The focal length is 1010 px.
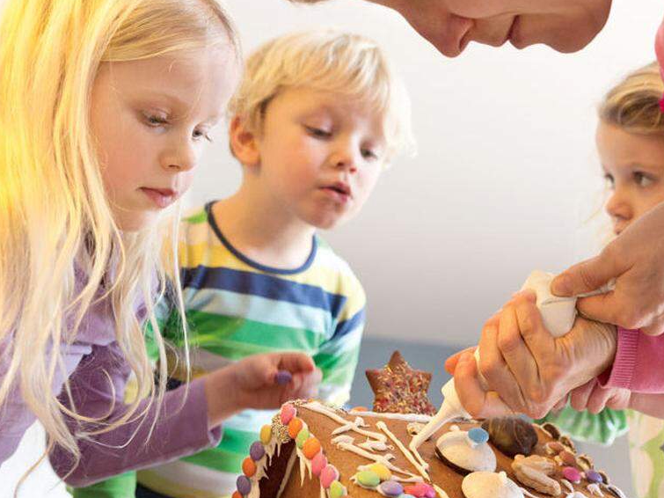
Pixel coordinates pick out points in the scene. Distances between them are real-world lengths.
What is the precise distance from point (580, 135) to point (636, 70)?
81 cm

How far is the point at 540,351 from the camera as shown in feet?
2.51

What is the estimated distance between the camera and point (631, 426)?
54.1 inches

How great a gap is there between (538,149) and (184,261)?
112 cm

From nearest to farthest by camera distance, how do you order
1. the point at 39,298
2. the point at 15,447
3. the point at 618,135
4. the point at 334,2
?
1. the point at 39,298
2. the point at 15,447
3. the point at 618,135
4. the point at 334,2

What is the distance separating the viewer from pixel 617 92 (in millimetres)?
1347

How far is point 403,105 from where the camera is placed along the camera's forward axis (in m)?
1.51

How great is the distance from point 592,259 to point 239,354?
72cm

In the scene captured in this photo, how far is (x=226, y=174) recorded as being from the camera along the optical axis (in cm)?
244

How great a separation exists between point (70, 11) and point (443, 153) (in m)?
1.43

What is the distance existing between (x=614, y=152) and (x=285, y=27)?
1011mm

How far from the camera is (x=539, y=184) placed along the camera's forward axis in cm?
234

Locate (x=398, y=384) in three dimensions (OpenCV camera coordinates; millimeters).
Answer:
(70, 141, 1055)

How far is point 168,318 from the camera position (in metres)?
1.33

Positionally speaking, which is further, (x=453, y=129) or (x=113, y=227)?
(x=453, y=129)

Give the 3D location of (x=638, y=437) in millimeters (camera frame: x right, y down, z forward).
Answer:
(411, 253, 1334)

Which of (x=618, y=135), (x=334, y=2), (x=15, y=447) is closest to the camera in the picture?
(x=15, y=447)

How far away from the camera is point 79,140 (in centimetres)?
93

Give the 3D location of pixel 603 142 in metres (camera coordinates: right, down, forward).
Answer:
(0.37, -0.15, 1.36)

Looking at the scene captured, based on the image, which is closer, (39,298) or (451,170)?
(39,298)

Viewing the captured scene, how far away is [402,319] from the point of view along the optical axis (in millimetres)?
2880

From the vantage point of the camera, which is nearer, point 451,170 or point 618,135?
point 618,135

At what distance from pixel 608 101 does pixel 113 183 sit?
71 centimetres
